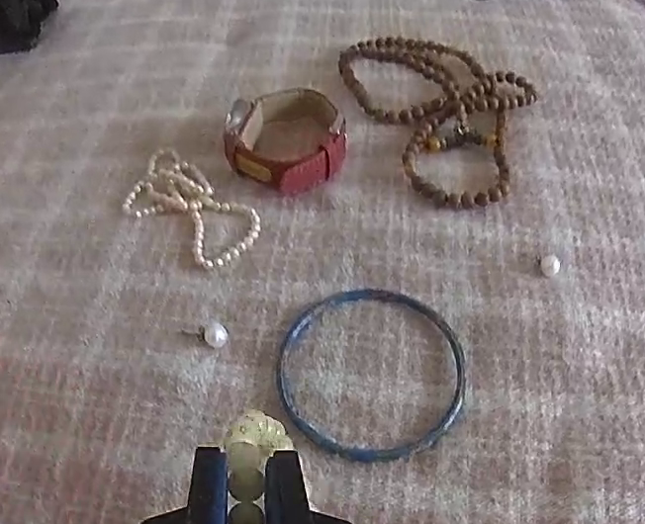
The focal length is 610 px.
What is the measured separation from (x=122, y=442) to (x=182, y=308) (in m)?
0.06

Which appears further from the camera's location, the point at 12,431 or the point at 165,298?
the point at 165,298

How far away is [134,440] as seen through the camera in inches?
8.13

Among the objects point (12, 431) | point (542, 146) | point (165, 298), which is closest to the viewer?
point (12, 431)

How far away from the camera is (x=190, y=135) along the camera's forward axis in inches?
12.45

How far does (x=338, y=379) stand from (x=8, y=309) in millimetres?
151

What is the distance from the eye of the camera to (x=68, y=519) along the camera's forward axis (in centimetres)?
18.7

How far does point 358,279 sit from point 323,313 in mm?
22

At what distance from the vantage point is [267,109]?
30.5cm

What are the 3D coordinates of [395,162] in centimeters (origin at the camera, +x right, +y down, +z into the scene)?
(3.6, -4.8, 29.2)

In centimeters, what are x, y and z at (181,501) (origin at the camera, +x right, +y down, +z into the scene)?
(-4.7, 8.2, 19.3)

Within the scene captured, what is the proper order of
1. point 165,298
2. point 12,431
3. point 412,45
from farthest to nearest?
point 412,45 > point 165,298 > point 12,431

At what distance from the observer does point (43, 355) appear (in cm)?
23.1

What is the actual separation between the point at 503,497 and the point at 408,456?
1.44 inches

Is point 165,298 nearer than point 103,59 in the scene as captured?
Yes

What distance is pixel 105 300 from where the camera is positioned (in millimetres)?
249

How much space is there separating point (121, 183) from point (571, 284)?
8.62 inches

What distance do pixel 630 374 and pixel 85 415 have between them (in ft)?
0.69

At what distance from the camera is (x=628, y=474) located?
0.19 m

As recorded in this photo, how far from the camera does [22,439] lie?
0.681 feet

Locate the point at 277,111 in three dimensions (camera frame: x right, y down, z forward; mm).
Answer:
(-22, -78, 308)

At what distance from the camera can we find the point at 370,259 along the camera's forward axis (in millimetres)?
254

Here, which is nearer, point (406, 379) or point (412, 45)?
point (406, 379)
